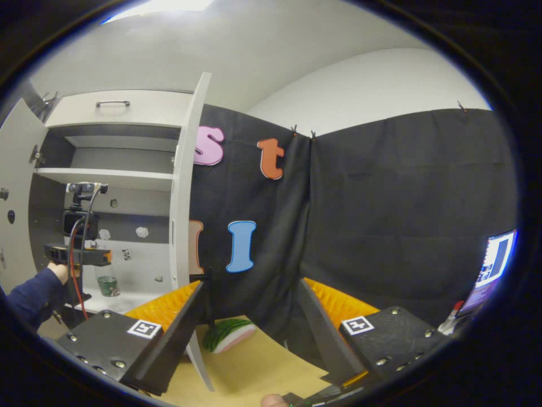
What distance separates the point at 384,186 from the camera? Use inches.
Around 32.5 inches.
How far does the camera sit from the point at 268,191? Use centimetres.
Depth: 101.2 centimetres.
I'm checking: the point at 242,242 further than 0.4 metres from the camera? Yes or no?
Yes
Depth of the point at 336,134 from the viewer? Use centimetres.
111.1 centimetres from the camera.
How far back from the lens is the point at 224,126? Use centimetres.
87.4 centimetres.
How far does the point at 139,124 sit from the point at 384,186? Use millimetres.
~1069 millimetres
